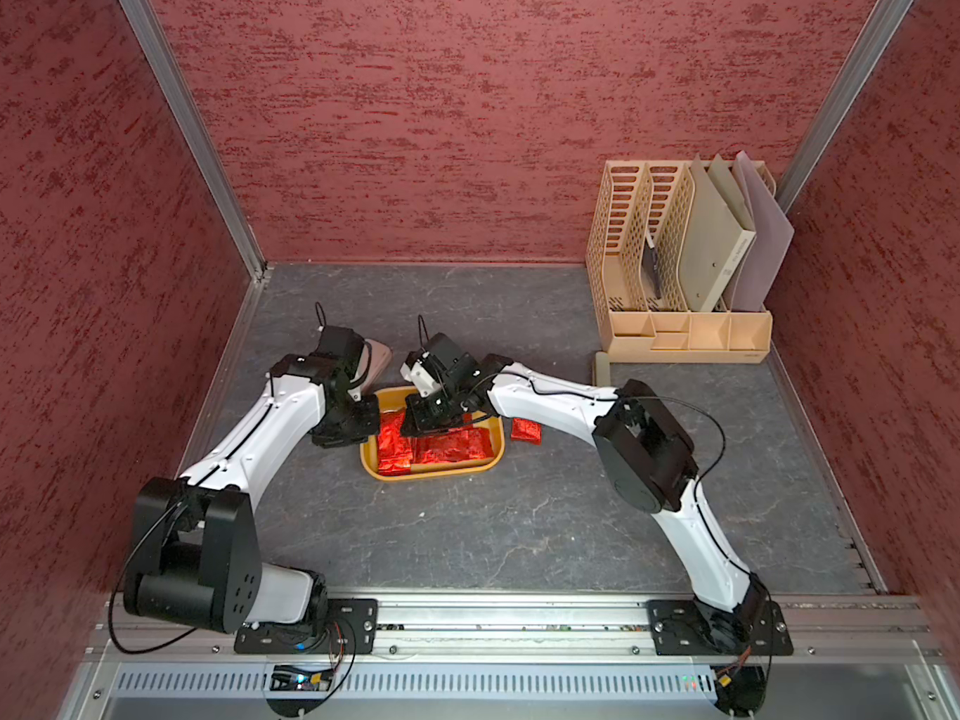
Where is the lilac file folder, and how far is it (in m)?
(755, 283), 1.026 m
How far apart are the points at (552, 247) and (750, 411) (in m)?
0.554
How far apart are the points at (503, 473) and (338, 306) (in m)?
0.535
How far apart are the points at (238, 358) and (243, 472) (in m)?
0.687
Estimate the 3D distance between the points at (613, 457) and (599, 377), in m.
0.462
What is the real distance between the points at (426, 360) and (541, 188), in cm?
52.0
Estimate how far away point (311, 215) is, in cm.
116.2
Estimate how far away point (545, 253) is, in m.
1.254
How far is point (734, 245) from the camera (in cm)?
89.3
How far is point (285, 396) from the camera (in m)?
0.570
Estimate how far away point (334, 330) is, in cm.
72.3
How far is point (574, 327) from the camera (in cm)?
112.4
